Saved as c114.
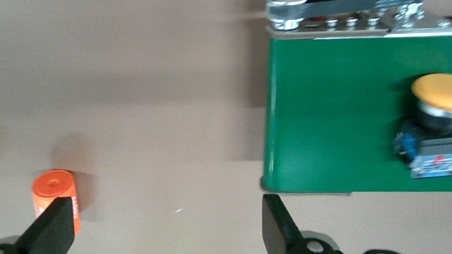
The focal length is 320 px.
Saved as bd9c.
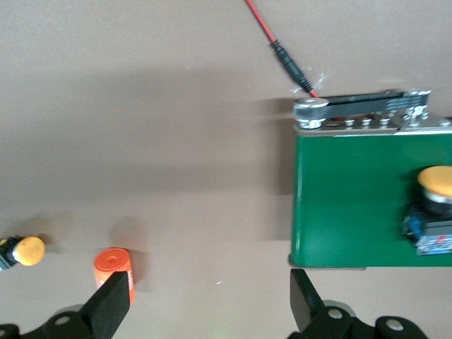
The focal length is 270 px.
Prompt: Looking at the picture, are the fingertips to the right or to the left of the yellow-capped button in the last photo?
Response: left

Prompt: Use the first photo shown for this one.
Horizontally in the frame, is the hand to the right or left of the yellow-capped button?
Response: left

